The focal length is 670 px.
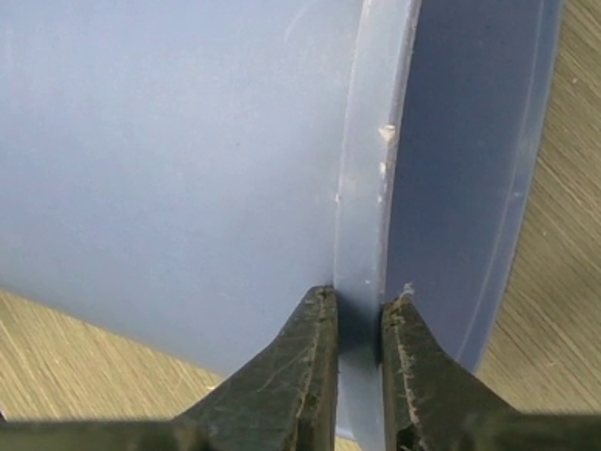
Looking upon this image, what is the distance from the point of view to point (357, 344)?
0.466ft

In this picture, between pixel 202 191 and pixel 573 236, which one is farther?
pixel 573 236

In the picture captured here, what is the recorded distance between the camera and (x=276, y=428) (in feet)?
0.254

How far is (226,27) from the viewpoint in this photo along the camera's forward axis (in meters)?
0.144

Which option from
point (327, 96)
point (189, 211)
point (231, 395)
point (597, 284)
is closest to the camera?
point (231, 395)

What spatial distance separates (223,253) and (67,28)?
6.4cm

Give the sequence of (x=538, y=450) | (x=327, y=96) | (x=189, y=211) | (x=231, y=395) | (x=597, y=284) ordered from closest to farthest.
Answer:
(x=538, y=450)
(x=231, y=395)
(x=327, y=96)
(x=189, y=211)
(x=597, y=284)

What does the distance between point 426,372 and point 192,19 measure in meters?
0.093

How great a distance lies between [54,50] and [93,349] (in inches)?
10.65

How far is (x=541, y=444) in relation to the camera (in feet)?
0.107

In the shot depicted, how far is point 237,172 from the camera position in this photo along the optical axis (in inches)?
5.82

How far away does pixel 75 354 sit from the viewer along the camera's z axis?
406 millimetres

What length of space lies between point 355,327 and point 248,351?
40 millimetres

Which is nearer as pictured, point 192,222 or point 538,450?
point 538,450

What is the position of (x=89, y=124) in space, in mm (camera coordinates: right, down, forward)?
(-49, -24, 164)

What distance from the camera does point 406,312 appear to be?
0.416ft

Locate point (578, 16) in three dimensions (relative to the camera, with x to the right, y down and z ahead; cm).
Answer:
(14.8, -11.1, 34.2)

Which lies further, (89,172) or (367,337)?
(89,172)

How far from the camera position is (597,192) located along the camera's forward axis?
1.070ft

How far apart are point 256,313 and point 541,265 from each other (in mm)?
215

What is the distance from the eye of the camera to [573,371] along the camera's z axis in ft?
1.041

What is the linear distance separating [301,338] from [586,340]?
25.1cm

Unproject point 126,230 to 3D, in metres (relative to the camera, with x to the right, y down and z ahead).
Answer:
(-0.042, 0.001, 0.171)
